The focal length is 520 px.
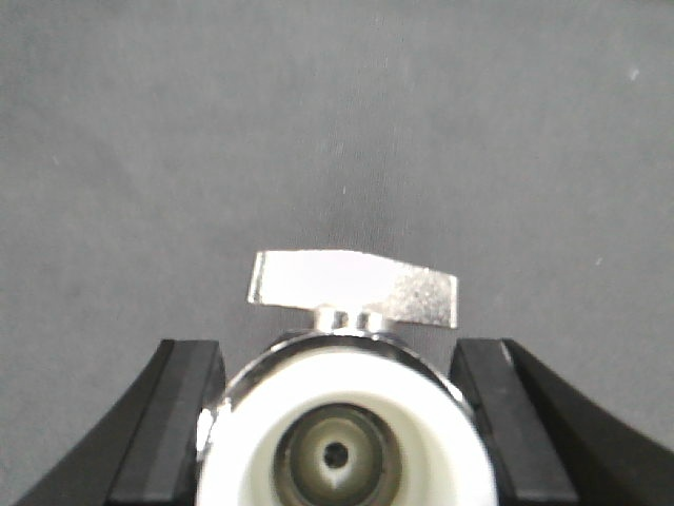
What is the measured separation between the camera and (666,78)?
0.596 m

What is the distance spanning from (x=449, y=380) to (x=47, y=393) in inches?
14.70

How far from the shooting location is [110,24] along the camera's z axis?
0.577 metres

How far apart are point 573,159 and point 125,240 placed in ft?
1.426

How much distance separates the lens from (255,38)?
58.2cm

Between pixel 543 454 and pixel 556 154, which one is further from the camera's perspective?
pixel 556 154

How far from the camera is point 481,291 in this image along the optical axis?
450mm

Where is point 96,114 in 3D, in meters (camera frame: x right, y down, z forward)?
(-0.235, -0.119, 0.516)

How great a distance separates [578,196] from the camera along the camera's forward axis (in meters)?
0.507

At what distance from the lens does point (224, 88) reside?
544 millimetres

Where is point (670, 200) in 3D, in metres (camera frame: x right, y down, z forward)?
(0.325, -0.034, 0.512)

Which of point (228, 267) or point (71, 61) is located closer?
point (228, 267)

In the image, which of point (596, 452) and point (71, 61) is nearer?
point (596, 452)

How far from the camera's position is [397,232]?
47.4cm

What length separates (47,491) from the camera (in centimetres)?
6.9

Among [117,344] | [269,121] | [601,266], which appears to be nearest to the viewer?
[117,344]

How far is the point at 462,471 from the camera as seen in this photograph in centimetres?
8.7

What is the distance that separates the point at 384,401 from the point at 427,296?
0.105ft

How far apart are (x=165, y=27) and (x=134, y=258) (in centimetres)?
28.5

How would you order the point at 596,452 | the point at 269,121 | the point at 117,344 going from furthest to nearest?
the point at 269,121 → the point at 117,344 → the point at 596,452

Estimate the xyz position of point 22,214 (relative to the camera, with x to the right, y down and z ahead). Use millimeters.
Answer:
(-272, -19, 456)

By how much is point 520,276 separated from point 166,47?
43.2cm

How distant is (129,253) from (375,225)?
21.6 cm
